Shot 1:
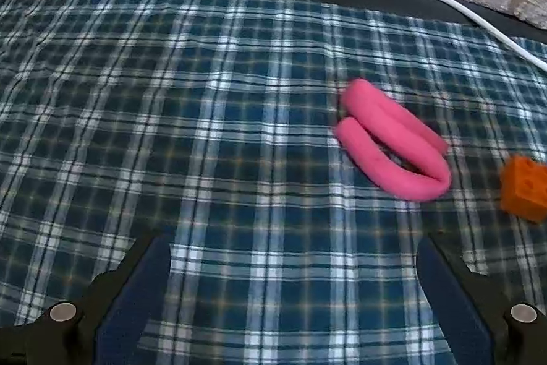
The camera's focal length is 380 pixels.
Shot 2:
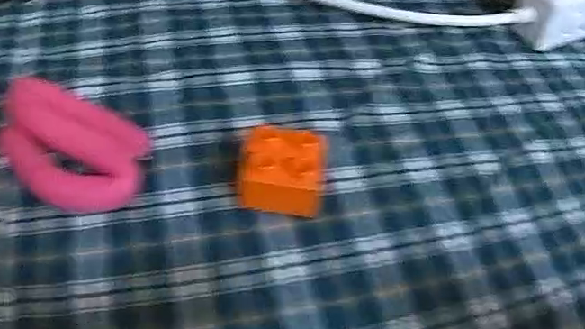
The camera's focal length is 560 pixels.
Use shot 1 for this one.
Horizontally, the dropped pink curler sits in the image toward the right.
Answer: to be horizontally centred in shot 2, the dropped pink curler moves right.
